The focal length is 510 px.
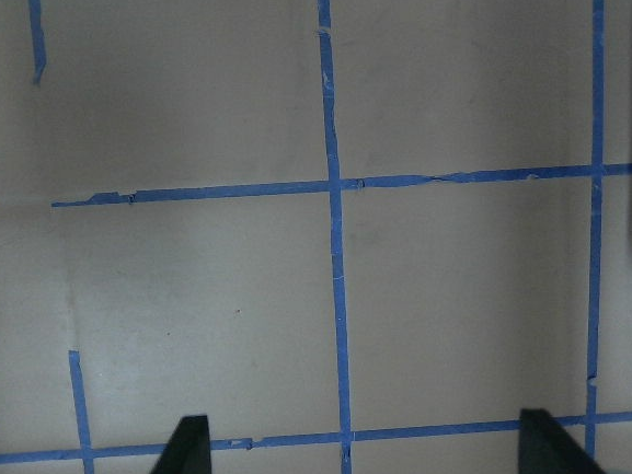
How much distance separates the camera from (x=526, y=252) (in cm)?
46.7

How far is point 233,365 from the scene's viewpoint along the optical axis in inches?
18.74

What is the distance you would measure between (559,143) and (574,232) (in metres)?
0.083

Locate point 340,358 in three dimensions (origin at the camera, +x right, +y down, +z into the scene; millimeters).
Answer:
(23, 114, 477)

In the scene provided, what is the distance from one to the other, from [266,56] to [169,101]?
0.093 m

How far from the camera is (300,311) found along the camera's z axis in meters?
0.470

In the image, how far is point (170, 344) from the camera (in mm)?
472

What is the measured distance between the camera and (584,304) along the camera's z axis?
1.557 feet

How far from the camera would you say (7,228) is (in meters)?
0.456

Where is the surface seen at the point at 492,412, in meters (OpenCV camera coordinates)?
(0.170, 0.169, 0.487)

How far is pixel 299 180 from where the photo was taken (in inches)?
17.90

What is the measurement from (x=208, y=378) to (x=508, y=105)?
0.369 meters

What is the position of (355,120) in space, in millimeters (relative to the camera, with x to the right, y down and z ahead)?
(35, -102, 449)

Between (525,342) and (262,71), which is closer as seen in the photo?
(262,71)

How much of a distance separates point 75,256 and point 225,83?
0.205 metres

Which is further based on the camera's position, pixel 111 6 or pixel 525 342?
pixel 525 342

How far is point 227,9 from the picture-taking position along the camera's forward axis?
0.435 meters

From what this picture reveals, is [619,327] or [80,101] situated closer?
[80,101]

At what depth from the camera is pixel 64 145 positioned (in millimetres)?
447

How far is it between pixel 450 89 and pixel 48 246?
383mm

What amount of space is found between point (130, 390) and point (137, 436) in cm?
4.6
